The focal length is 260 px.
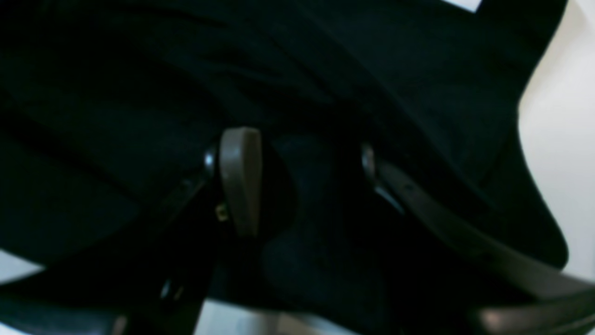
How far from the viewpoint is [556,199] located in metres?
0.129

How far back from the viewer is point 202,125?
0.123m

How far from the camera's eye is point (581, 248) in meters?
0.128

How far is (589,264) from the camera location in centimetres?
12.8

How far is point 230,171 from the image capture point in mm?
83

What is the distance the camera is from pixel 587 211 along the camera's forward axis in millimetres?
129

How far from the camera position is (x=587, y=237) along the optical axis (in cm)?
12.8

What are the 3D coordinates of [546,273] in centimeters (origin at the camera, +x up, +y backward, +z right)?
(-2.0, -4.6, 4.6)

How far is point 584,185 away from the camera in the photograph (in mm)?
130

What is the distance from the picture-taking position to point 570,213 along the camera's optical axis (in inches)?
5.06
